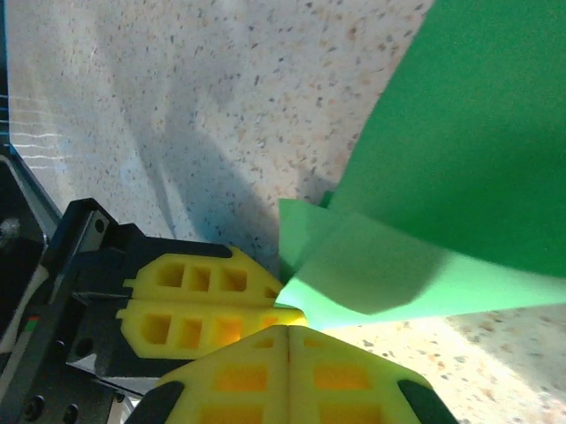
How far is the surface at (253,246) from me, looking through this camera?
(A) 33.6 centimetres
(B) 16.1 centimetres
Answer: (B) 16.1 centimetres
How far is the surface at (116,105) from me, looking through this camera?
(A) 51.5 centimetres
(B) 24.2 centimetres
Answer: (B) 24.2 centimetres
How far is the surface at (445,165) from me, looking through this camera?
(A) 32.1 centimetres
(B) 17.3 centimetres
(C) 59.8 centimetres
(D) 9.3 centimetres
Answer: (D) 9.3 centimetres
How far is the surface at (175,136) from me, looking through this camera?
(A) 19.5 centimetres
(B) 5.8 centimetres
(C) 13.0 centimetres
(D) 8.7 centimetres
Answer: (A) 19.5 centimetres
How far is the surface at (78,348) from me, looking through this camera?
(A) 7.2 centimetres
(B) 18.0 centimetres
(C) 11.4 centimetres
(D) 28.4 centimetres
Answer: (C) 11.4 centimetres
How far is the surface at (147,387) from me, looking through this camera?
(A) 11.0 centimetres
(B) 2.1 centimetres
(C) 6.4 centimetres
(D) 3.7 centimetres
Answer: (A) 11.0 centimetres
